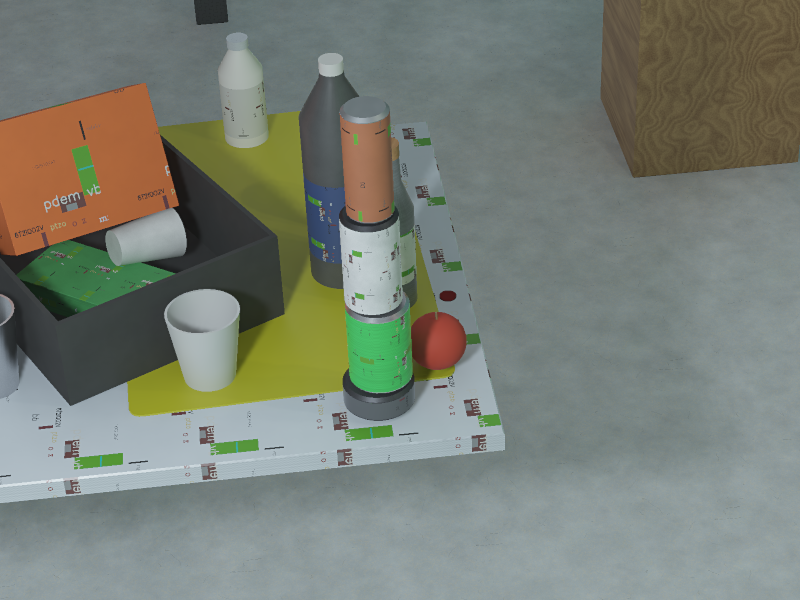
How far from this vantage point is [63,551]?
2.966m

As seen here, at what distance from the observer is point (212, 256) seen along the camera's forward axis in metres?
2.389

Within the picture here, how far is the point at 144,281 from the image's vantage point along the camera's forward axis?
228.4 cm

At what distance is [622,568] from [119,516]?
0.839m

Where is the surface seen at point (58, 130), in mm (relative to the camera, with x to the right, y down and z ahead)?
(-423, -210, 2239)

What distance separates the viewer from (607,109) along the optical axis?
157.29 inches

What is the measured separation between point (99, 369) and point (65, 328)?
0.273ft

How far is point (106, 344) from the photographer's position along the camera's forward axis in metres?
2.141

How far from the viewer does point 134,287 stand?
227.4 centimetres

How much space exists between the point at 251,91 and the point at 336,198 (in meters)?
0.383

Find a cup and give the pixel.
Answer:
[147,239]

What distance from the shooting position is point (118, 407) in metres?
2.154

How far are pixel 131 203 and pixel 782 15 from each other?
1.774m

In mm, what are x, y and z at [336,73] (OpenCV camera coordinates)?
(-76, -272, 2171)

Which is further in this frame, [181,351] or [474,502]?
[474,502]

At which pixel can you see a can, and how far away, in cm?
[371, 264], 198.7 cm

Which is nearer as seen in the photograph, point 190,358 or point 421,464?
point 190,358

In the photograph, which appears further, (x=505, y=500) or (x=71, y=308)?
(x=505, y=500)

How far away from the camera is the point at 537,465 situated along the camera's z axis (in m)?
3.092
